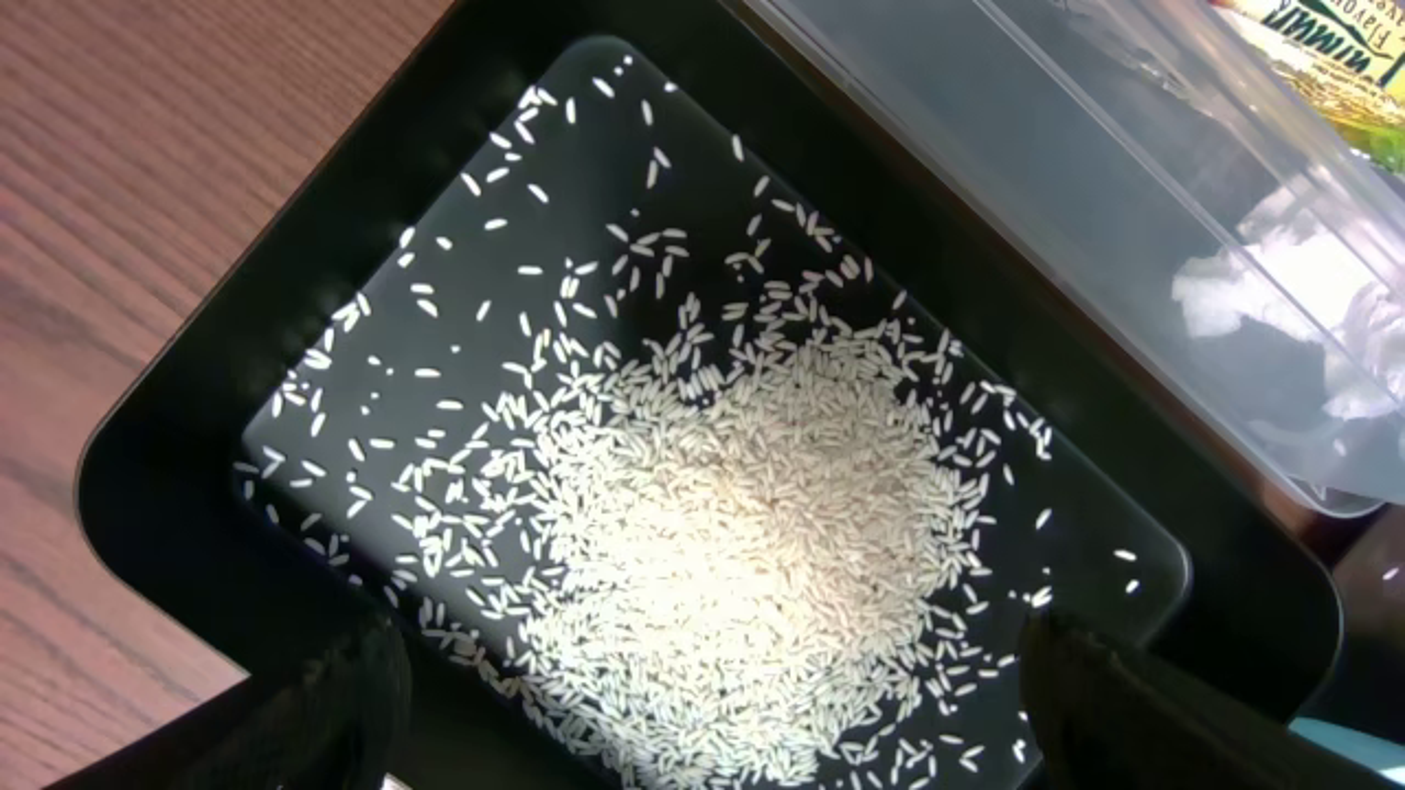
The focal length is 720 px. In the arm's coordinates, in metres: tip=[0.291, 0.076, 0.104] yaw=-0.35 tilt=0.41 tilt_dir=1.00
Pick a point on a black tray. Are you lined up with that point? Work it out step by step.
Black tray: at (1252, 635)
Where the gripper would land: (668, 493)
Gap right in the image: about 0.163 m
Gap up in the image: about -0.037 m
Image right, in the arm's axes = (cos(yaw), sin(yaw)) = (cos(-0.35), sin(-0.35)) = (0.939, -0.343)
Image up, in the arm's axes = (-sin(yaw), cos(yaw)) = (0.343, 0.939)
Move = gap right * image right + gap up * image up = 0.163 * (0.939, -0.343) + (-0.037) * (0.343, 0.939) = (0.140, -0.091) m
New position = tip + move = (0.291, 0.076) + (0.140, -0.091) = (0.431, -0.015) m
Distance to move = sqrt(0.140^2 + (-0.091)^2) = 0.167 m
Lined up (within 0.02 m)? 0.167 >= 0.02, so no
